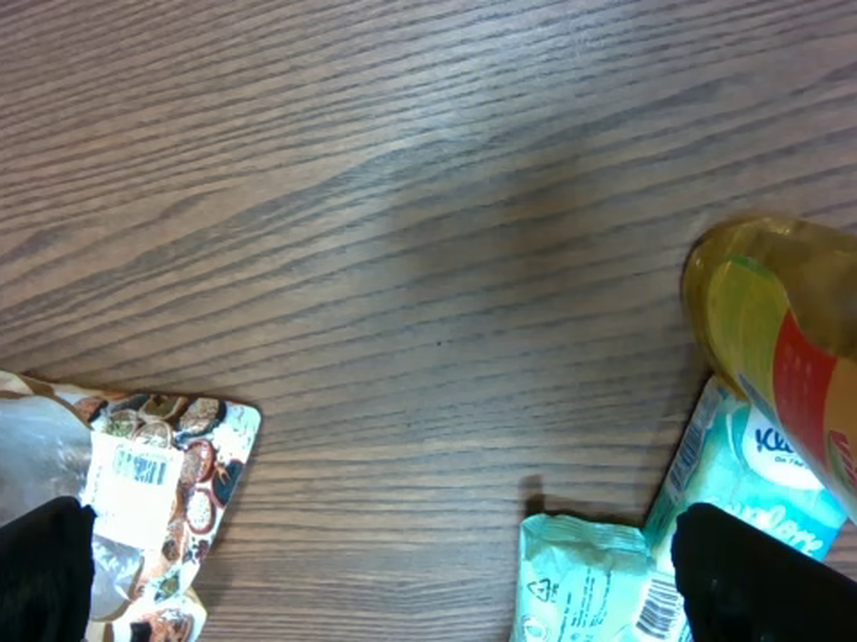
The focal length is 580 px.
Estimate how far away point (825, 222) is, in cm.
19.1
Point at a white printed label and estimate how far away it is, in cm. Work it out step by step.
Position in the image: (136, 469)
Edge pixels: (86, 482), (173, 503)
Size in the image = sqrt((173 - 86)^2 + (503 - 482)^2) = 89 px
True size: about 4.0 cm
Distance from the camera = focal length * true size / size in the image = 580 * 4.0 / 89 = 26.1 cm
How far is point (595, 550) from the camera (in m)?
0.229
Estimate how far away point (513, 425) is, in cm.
23.6
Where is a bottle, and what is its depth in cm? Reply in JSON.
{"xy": [834, 321], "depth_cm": 11.6}
